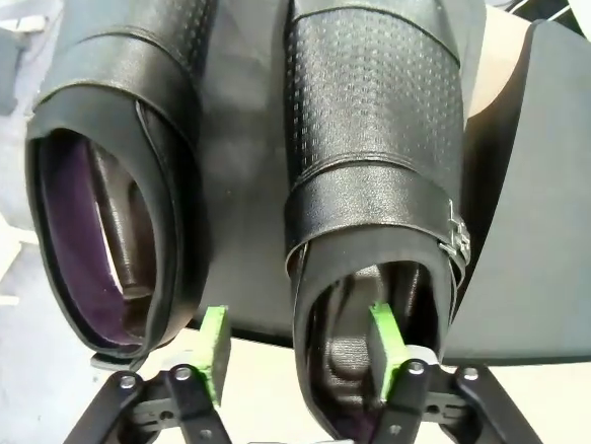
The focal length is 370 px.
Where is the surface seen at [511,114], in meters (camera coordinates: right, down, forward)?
(0.136, -0.068, 0.196)

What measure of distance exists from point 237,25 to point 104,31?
87 millimetres

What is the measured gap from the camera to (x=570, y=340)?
246mm

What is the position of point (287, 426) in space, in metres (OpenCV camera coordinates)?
(-0.007, 0.198, 0.318)

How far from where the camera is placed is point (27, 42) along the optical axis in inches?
42.17

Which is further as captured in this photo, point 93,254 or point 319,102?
point 93,254

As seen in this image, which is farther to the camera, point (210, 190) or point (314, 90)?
point (210, 190)

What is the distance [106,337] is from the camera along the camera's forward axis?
14.9 cm

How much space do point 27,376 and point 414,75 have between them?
1.82m

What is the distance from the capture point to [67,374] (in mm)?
1219

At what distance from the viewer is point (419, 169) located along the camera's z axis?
12.9cm

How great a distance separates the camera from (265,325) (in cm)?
23.7

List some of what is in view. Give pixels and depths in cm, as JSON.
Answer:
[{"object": "inner shoe", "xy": [373, 147], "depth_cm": 12.5}, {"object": "outer shoe", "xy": [124, 147], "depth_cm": 10.7}]

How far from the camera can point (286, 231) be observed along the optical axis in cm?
13.8

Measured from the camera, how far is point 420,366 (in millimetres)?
100

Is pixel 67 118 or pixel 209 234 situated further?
pixel 209 234

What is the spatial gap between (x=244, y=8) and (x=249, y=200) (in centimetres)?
11.0

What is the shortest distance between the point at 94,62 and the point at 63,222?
0.08 meters
